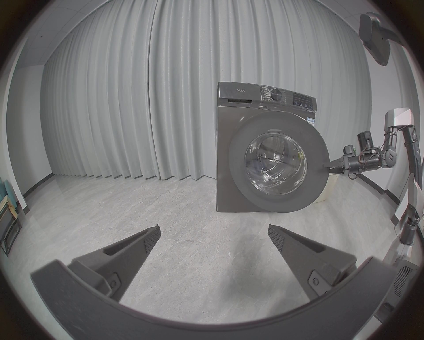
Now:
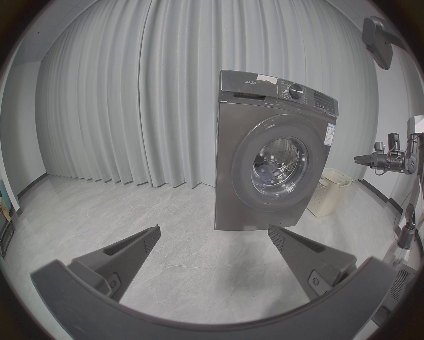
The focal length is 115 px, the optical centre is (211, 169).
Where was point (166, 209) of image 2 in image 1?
[174, 197]
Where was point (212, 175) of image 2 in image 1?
[214, 168]
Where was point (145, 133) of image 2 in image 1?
[154, 132]
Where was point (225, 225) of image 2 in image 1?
[225, 208]
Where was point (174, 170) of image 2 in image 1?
[180, 164]
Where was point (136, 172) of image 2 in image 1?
[145, 167]
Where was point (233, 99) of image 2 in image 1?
[228, 103]
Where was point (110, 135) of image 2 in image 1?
[122, 134]
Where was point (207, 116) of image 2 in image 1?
[208, 116]
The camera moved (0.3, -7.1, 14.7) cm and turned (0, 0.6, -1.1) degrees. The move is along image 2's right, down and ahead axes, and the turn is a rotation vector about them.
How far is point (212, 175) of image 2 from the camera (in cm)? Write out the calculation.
Match in image 1: (214, 168)
Lens distortion: small
Without the rotation = (214, 168) rotated by (0, -0.6, 1.1) degrees = (213, 168)
Parallax in y = 168 - 175 = -7 px, too small to triangulate
Depth: about 108.7 cm
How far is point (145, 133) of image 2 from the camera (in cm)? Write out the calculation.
Match in image 1: (154, 132)
Lens distortion: too large to triangulate
Depth: about 87.6 cm
